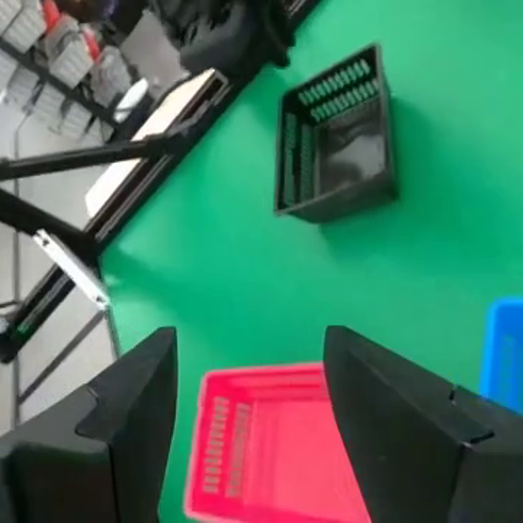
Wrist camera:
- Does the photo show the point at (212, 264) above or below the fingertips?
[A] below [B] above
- B
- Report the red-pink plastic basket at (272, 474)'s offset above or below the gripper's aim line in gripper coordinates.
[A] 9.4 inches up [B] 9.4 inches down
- B
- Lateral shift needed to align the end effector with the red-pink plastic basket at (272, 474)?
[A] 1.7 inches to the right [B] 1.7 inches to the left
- A
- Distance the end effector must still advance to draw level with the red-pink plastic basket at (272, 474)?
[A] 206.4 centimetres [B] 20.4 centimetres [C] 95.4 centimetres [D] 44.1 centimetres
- B
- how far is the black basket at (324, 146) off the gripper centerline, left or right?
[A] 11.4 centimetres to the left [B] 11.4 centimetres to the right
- B
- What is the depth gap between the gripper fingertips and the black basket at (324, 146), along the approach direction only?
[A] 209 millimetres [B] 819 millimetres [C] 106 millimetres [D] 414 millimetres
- D
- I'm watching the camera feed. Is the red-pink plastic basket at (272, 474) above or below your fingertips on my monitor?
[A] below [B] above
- A
